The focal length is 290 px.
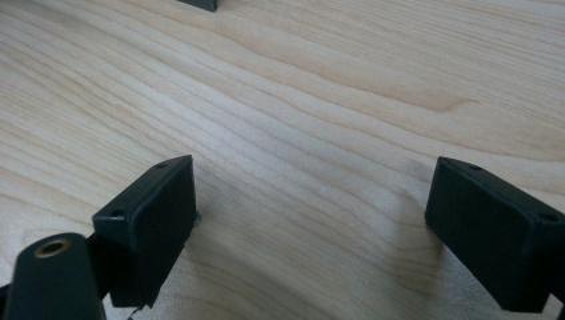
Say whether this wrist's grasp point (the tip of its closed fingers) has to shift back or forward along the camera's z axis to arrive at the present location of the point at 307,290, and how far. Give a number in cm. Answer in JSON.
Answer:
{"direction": "back", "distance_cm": 2.0}

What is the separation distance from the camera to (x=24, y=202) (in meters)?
0.106

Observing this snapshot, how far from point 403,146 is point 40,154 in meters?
0.145

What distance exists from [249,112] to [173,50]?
0.054 meters

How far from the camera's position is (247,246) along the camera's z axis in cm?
9.8

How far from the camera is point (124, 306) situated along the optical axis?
65 mm

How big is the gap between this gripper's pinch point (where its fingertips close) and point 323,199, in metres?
0.012

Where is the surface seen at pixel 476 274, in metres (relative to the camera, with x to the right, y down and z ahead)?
(0.049, 0.029, 0.073)

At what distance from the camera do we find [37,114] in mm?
124

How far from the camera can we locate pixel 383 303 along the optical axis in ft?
0.297

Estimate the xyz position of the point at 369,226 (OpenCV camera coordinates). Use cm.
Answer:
(3.1, 2.3, 10.1)

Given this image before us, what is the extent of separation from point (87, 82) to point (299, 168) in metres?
0.106

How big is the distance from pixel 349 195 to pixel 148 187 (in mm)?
68

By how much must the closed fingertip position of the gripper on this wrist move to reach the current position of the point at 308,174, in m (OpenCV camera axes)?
(0.001, -0.001, -0.002)

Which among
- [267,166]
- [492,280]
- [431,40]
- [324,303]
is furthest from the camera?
[431,40]

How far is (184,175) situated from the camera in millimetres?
84

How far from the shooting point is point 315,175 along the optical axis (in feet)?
0.361

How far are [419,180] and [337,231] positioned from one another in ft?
0.123

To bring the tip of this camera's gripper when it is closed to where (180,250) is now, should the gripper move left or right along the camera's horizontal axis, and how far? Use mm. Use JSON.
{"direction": "left", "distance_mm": 40}

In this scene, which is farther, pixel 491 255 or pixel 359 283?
pixel 359 283

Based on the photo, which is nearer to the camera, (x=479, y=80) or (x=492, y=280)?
(x=492, y=280)

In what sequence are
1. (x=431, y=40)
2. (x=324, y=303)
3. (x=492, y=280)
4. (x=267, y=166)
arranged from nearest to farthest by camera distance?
(x=492, y=280), (x=324, y=303), (x=267, y=166), (x=431, y=40)

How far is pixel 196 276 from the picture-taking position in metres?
0.094

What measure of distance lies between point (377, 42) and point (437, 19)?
0.124ft

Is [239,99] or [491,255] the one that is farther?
[239,99]

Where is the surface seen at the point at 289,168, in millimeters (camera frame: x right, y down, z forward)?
(3, 3, 111)

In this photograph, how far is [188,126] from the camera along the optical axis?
0.396 feet
